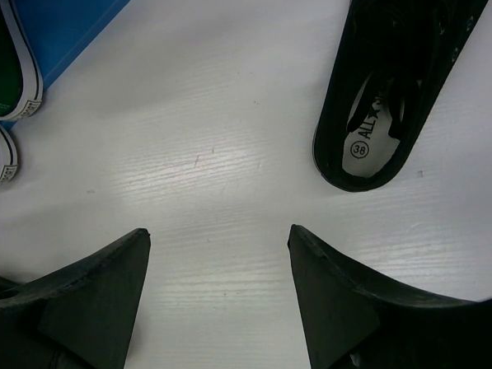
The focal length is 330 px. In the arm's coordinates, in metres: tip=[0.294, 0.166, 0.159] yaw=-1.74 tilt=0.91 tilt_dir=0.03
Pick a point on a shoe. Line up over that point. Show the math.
Shoe: pixel (403, 42)
Where the gripper would land: (265, 216)
Error right in the image: about 0.095 m
Error up in the image: about 0.105 m
Image right, in the arm's axes = (cos(yaw), sin(yaw)) = (cos(-1.74), sin(-1.74)) = (-0.168, -0.986)
Image up, in the arm's axes = (-sin(yaw), cos(yaw)) = (0.986, -0.168)
Move = error right * image right + error up * image up = 0.095 * (-0.168, -0.986) + 0.105 * (0.986, -0.168) = (0.088, -0.111) m
New position = tip + move = (0.294, 0.166) + (0.088, -0.111) = (0.382, 0.055) m
Length of the move = sqrt(0.088^2 + (-0.111)^2) = 0.142 m
Already lined up (within 0.02 m)? 0.142 >= 0.02, so no
